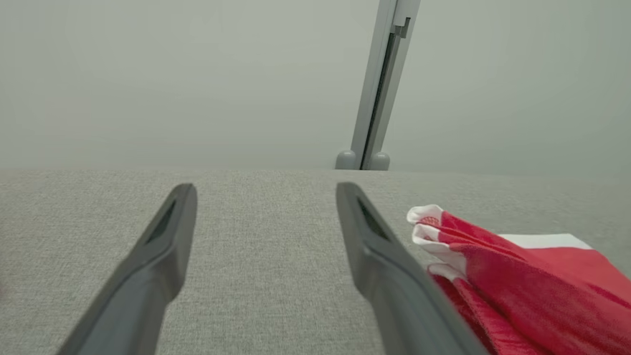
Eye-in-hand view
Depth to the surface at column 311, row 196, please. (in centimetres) About 35.2 cm.
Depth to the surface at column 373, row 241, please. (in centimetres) About 8.4 cm.
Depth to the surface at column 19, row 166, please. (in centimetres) About 65.2 cm.
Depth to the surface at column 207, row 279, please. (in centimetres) About 23.3 cm.
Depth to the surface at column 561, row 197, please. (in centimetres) About 41.5 cm.
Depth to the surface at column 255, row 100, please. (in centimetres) About 66.9 cm.
